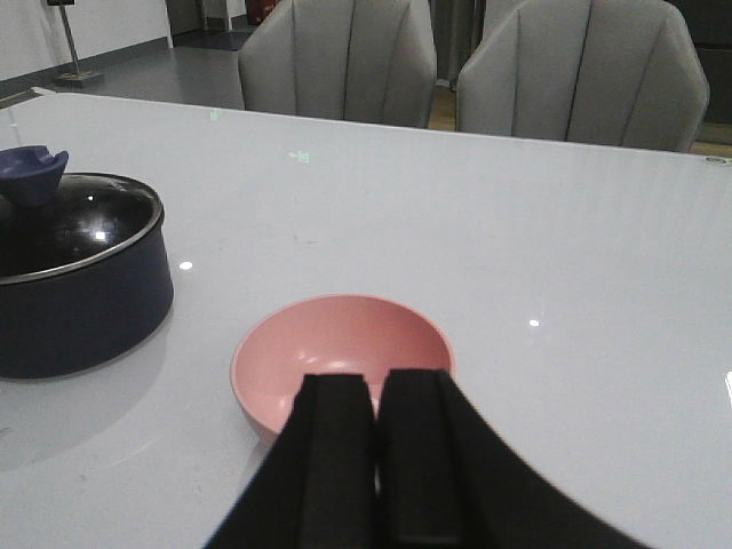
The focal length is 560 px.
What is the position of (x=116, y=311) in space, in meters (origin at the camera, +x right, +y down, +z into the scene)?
(-0.186, 0.036, 0.411)

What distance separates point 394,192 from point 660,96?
65.1cm

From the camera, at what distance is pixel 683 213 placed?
2.090ft

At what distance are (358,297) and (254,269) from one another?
0.17m

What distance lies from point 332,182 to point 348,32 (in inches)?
26.69

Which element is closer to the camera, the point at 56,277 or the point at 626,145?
the point at 56,277

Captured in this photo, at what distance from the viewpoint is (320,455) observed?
8.4cm

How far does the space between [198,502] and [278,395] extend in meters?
0.08

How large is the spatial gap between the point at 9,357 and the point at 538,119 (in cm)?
104.5

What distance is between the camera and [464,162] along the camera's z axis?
771 mm

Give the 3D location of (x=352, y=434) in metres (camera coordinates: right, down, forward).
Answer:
(-0.003, 0.027, 0.089)

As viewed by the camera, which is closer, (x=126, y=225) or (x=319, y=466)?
(x=319, y=466)

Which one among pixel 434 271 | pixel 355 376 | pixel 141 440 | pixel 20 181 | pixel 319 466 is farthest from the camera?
pixel 434 271

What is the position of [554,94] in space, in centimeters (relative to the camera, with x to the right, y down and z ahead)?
(37.4, -34.3, 115.1)

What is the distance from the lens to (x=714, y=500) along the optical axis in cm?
32.6

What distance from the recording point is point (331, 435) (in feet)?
0.29

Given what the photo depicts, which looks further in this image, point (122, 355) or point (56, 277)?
point (122, 355)

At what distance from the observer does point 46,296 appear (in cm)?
37.3

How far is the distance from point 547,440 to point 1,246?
1.287ft

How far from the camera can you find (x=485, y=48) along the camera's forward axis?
1115 mm

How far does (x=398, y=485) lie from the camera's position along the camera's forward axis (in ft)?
0.26

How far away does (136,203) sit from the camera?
1.470ft

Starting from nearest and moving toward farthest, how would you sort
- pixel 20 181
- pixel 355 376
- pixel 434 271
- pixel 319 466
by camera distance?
pixel 319 466, pixel 355 376, pixel 20 181, pixel 434 271
